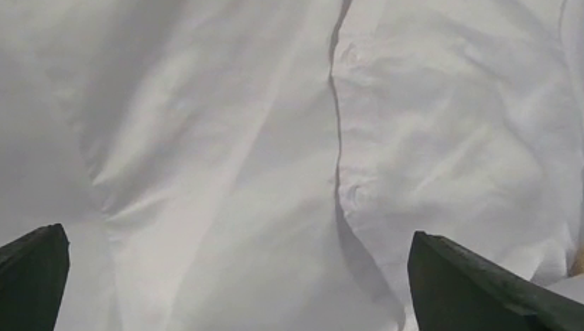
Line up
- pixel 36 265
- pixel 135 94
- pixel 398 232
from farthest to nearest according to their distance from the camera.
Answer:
pixel 398 232, pixel 135 94, pixel 36 265

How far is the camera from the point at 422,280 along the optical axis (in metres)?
0.14

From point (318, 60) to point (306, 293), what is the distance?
0.413 feet

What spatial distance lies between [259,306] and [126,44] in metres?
0.14

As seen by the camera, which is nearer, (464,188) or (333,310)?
(333,310)

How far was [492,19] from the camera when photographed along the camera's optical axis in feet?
1.35

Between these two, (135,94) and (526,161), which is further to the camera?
(526,161)

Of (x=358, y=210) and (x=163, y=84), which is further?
(x=358, y=210)

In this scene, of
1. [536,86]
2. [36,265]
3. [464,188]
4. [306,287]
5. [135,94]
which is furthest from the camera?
[536,86]

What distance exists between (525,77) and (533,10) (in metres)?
0.05

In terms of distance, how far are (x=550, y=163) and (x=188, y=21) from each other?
289 mm

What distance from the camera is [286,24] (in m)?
0.28

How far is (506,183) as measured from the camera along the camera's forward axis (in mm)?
415

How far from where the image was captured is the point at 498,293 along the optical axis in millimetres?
103

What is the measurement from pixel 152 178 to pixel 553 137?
312 millimetres

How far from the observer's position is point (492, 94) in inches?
16.04

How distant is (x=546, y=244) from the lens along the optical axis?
0.43 metres

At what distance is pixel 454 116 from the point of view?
0.39 metres

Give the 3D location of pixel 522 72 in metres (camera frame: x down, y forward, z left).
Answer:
(-0.063, 0.428, -0.156)

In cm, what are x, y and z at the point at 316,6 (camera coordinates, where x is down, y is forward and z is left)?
(-8.5, 32.9, -1.2)

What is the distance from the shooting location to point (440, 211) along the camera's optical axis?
38.5 cm

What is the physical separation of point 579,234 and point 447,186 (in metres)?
0.17

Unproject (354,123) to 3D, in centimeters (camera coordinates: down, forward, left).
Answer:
(-2.3, 34.8, -3.4)
